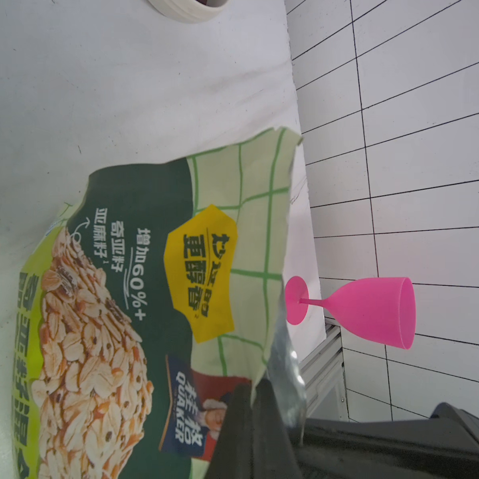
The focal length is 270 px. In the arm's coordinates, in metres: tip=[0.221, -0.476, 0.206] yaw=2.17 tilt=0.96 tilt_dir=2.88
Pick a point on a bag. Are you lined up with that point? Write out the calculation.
Bag: pixel (150, 278)
Spot straight below the gripper: (76, 321)
Gap right in the image ≈ -0.016 m, ignoring height (the point only appears right of the landing spot because of the viewpoint)
Gap up in the image ≈ 0.037 m
Image right, in the arm's axes = (cos(yaw), sin(yaw)) = (cos(2.17), sin(2.17)) = (-0.564, 0.826)
Image up, in the arm's axes = (-sin(yaw), cos(yaw)) = (-0.826, -0.564)
Move = gap right × image right + gap up × image up = -0.016 × (-0.564, 0.826) + 0.037 × (-0.826, -0.564) = (-0.022, -0.034) m
Goal = tip + move = (0.221, -0.476) + (-0.022, -0.034) = (0.199, -0.510) m
Length of the move = √((-0.022)² + (-0.034)²) = 0.040 m
Lined up (within 0.02 m)? 0.040 ≥ 0.02, so no
